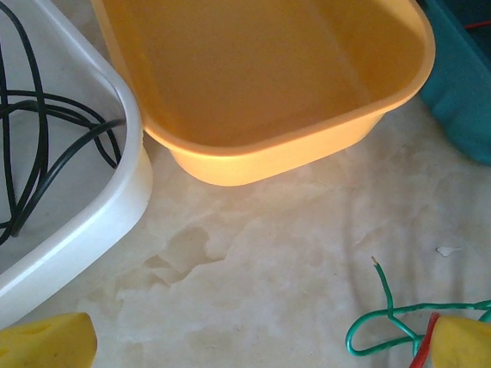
Query: If the teal bin at 482,88 were slid straight up to the top edge of the photo, would it still be in the left half?
Result: no
Query: In a horizontally flipped print of this photo, which half, right or left, should you tell a friend to check for the part of the white tray at 92,204?
Result: right
